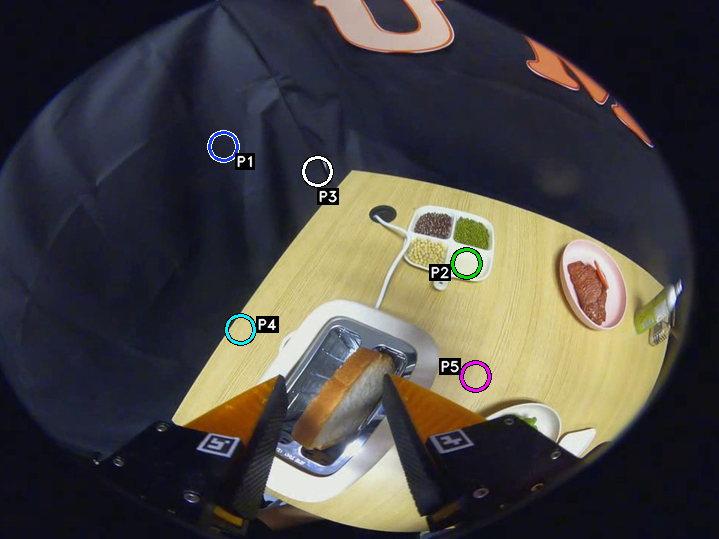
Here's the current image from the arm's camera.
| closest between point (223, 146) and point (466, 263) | point (466, 263) |
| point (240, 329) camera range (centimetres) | 39.8 |
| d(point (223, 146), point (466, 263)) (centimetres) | 70.0 |
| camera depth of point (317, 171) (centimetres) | 78.5 |
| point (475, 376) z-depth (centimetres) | 28.9 |
